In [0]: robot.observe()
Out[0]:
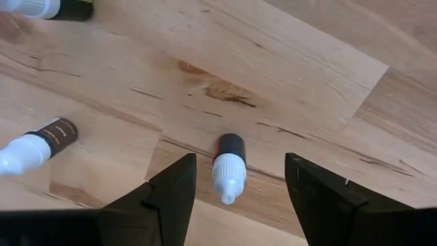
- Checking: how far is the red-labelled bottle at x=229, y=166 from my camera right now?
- The red-labelled bottle at x=229, y=166 sits about 10.9 cm away.
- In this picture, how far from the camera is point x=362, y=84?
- I'd say 12.1 cm.
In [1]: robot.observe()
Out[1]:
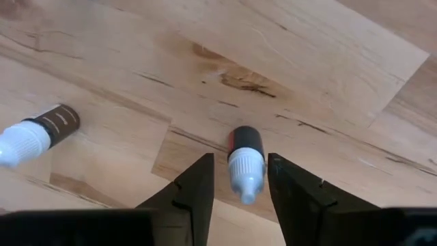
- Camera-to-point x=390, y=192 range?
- Roughly 13.7 cm.
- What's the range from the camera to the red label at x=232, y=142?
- Depth: 11.5 cm.
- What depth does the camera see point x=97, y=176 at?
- Looks like 14.9 cm.
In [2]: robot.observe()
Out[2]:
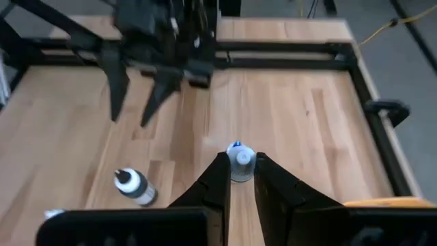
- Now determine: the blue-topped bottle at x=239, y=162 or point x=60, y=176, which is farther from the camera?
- point x=60, y=176
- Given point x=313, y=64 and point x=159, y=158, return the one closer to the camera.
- Looks like point x=159, y=158.
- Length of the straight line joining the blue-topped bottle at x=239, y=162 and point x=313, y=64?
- Roughly 46.7 cm in a straight line.
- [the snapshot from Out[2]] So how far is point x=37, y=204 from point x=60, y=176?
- roughly 4.9 cm
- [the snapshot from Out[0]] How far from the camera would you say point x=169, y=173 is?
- Maybe 8.1 cm.
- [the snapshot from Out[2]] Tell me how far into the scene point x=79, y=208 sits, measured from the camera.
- Looks like 34.5 cm.
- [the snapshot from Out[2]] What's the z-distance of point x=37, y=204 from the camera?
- I'd estimate 34.7 cm.
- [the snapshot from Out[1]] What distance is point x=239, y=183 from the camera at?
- Point x=239, y=183 sits about 9.2 cm away.
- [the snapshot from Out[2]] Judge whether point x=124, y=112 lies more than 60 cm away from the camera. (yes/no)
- No.
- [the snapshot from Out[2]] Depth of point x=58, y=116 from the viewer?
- Point x=58, y=116 sits about 43.5 cm away.
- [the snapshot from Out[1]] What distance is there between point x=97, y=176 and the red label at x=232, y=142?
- Roughly 10.0 cm.
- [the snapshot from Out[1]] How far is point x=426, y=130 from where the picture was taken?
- About 11.9 cm.
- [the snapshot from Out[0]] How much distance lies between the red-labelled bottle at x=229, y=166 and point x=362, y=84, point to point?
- ~8.6 cm
